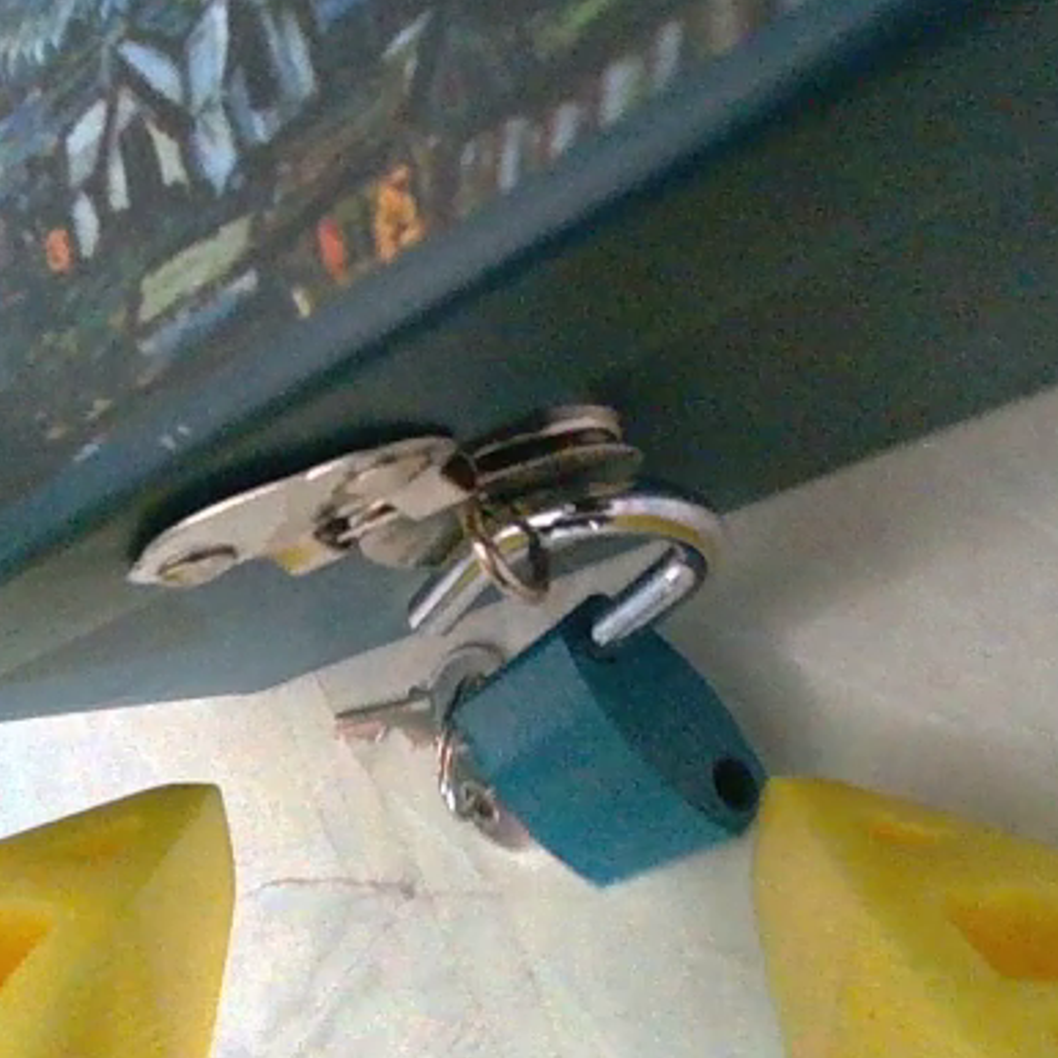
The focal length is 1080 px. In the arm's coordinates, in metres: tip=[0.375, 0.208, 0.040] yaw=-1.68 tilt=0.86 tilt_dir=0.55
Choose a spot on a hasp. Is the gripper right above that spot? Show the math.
Hasp: pixel (297, 519)
Where the gripper would land: (510, 831)
Gap right in the picture ~ 0.014 m (measured parallel to the ground, though from here the point appears left of the landing spot)
Gap up in the picture ~ 0.024 m
Picture right, in the arm's axes = (cos(yaw), sin(yaw)) = (cos(-1.68), sin(-1.68)) = (-0.109, -0.994)
Picture up, in the arm's axes = (-sin(yaw), cos(yaw)) = (0.994, -0.109)
Move = gap right * picture right + gap up * picture up = 0.014 * (-0.109, -0.994) + 0.024 * (0.994, -0.109) = (0.022, -0.017) m
Target = tip + move = (0.375, 0.208) + (0.022, -0.017) = (0.397, 0.191) m
Distance to move = sqrt(0.022**2 + (-0.017)**2) = 0.028 m
Lined up (within 0.02 m)? 0.028 >= 0.02, so no
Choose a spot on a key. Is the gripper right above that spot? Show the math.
Key: pixel (387, 719)
Where the gripper would land: (510, 831)
Gap right in the picture ~ -0.036 m
Gap up in the picture ~ 0.006 m
Picture right, in the arm's axes = (cos(yaw), sin(yaw)) = (cos(-1.68), sin(-1.68)) = (-0.109, -0.994)
Picture up, in the arm's axes = (-sin(yaw), cos(yaw)) = (0.994, -0.109)
Move = gap right * picture right + gap up * picture up = -0.036 * (-0.109, -0.994) + 0.006 * (0.994, -0.109) = (0.010, 0.035) m
Target = tip + move = (0.375, 0.208) + (0.010, 0.035) = (0.385, 0.243) m
Distance to move = sqrt(0.010**2 + 0.035**2) = 0.036 m
Lined up (within 0.02 m)? 0.036 >= 0.02, so no
